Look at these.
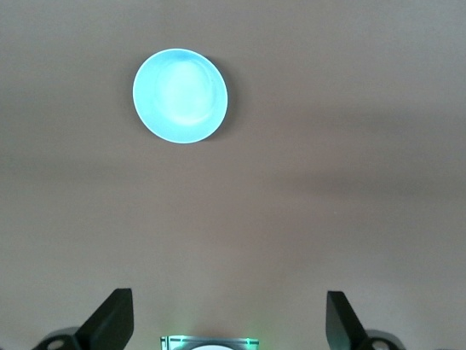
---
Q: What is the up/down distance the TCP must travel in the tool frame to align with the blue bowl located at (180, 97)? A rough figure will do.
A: Up: 14 cm
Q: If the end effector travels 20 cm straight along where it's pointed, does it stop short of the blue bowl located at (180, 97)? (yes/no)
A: Yes
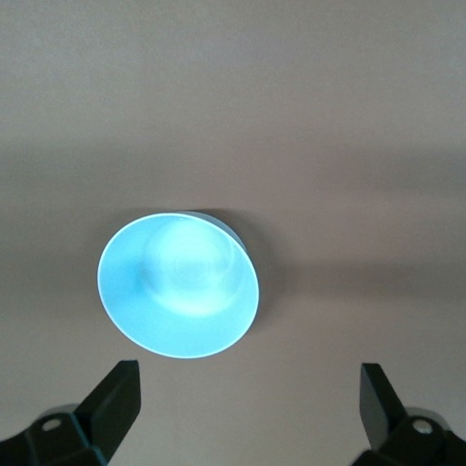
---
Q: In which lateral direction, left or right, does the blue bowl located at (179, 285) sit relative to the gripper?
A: Left
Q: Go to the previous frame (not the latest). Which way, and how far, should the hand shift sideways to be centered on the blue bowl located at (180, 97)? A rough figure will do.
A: Left: 9 cm
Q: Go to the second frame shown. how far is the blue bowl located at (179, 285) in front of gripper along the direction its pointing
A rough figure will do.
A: 16 cm
